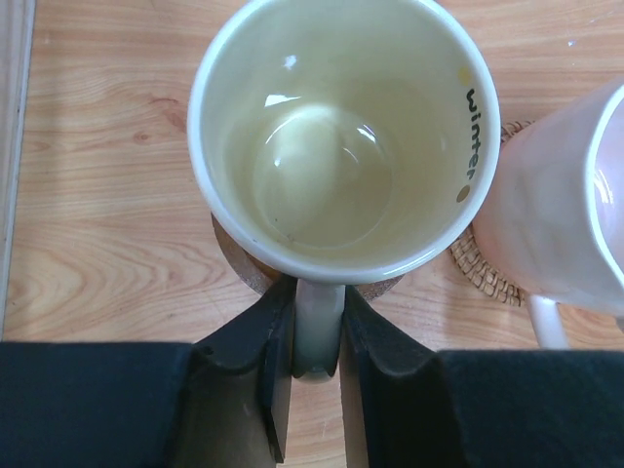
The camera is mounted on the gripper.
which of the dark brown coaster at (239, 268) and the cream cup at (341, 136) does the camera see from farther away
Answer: dark brown coaster
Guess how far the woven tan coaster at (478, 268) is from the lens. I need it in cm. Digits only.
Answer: 19.8
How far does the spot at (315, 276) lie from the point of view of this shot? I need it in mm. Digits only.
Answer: 89
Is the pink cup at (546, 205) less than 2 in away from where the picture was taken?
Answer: no
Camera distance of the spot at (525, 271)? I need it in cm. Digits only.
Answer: 15.3
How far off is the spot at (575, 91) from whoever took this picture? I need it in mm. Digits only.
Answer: 211
